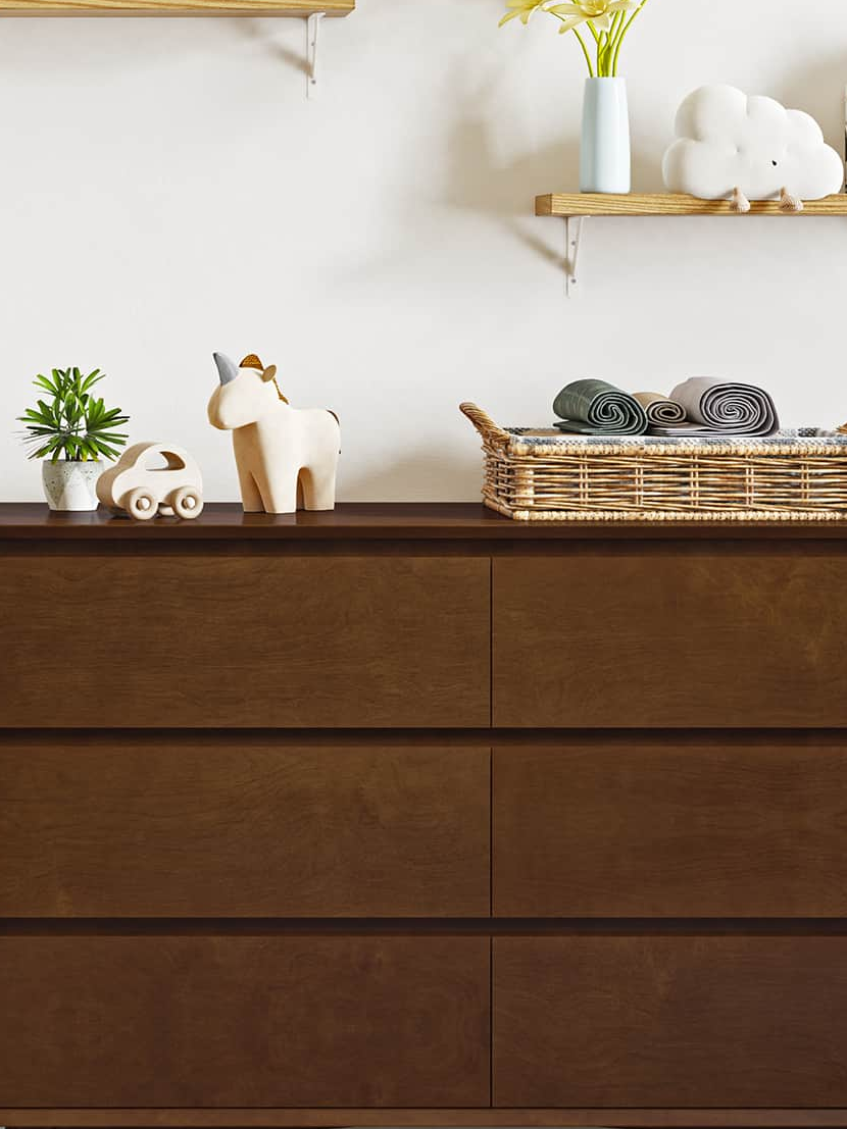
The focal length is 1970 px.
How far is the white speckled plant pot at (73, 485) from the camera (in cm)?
248.2
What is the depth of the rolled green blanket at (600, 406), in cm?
246.1
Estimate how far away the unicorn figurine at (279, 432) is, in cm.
249.4
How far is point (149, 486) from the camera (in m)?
2.42
